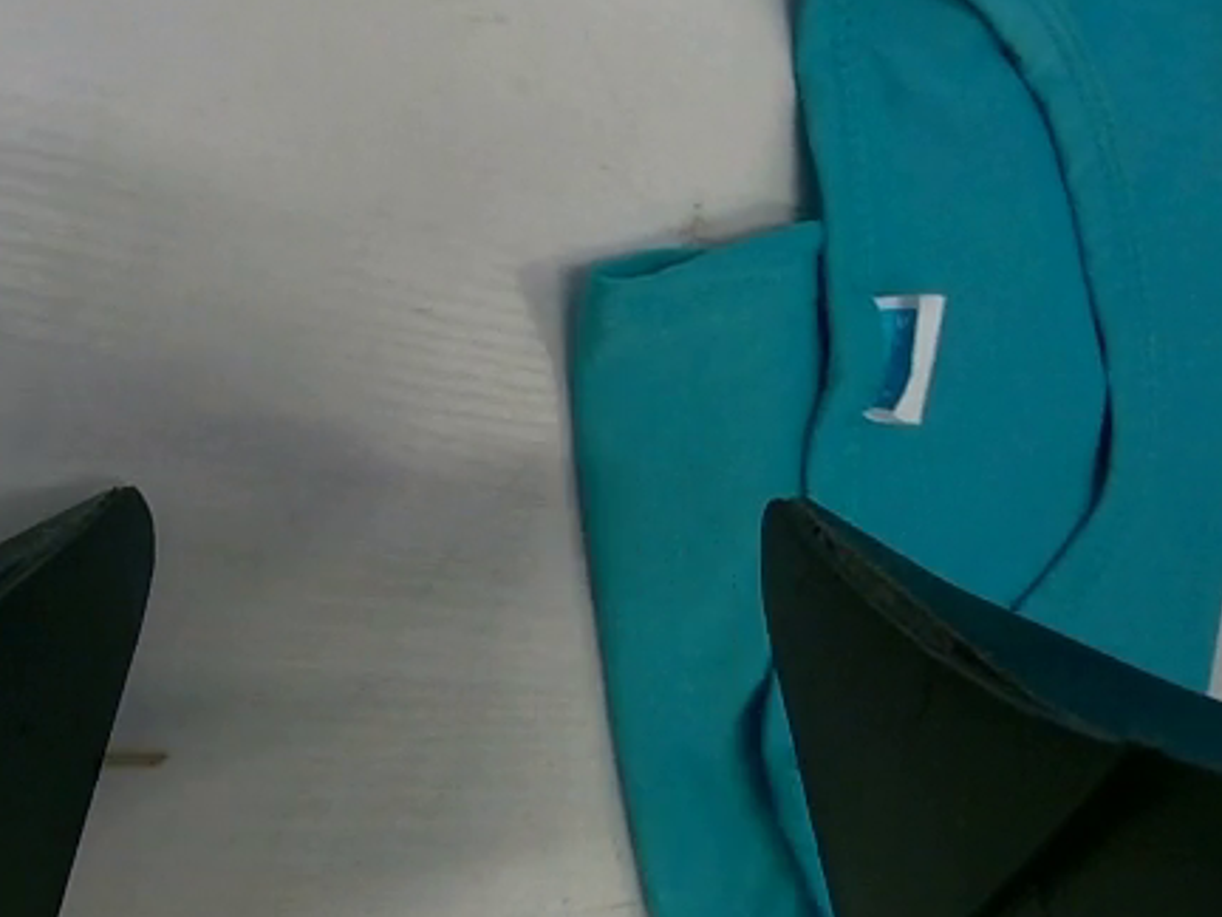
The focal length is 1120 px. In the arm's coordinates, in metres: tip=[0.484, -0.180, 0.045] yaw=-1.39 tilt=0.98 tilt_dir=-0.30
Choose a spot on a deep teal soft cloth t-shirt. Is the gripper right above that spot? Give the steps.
Deep teal soft cloth t-shirt: pixel (1101, 26)
Spot straight below the gripper: (362, 487)
Gap right in the picture ≈ 0.160 m
Gap up in the picture ≈ 0.089 m
Picture right, in the arm's axes = (cos(yaw), sin(yaw)) = (cos(-1.39), sin(-1.39)) = (0.180, -0.984)
Picture up, in the arm's axes = (-sin(yaw), cos(yaw)) = (0.984, 0.180)
Move = gap right × picture right + gap up × picture up = 0.160 × (0.180, -0.984) + 0.089 × (0.984, 0.180) = (0.116, -0.141) m
Goal = tip + move = (0.484, -0.180) + (0.116, -0.141) = (0.600, -0.321) m
Distance to move = √(0.116² + (-0.141)²) = 0.183 m
Lined up (within 0.02 m)? 0.183 ≥ 0.02, so no
